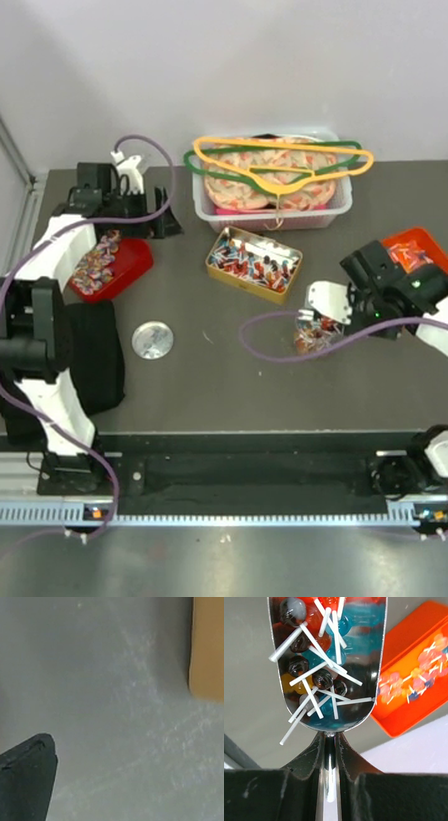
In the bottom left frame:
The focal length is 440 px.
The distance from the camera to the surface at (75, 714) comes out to 26.8 cm.
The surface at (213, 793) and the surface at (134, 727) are 7.7 cm apart.
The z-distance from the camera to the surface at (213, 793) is 30.3 cm.
